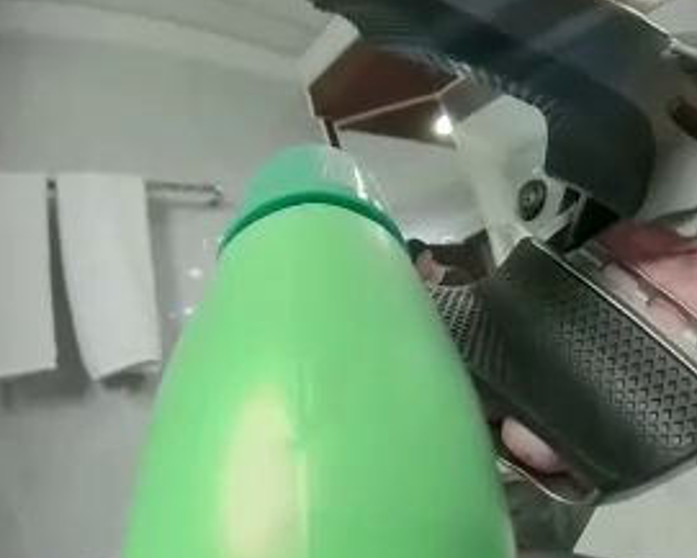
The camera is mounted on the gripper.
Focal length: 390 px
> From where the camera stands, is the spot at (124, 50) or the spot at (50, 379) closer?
the spot at (50, 379)
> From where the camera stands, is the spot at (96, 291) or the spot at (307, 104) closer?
the spot at (96, 291)
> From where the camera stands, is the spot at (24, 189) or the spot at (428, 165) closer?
the spot at (24, 189)
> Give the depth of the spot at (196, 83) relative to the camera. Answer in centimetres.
97.0 centimetres
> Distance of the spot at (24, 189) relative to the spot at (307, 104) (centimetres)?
90.4 centimetres
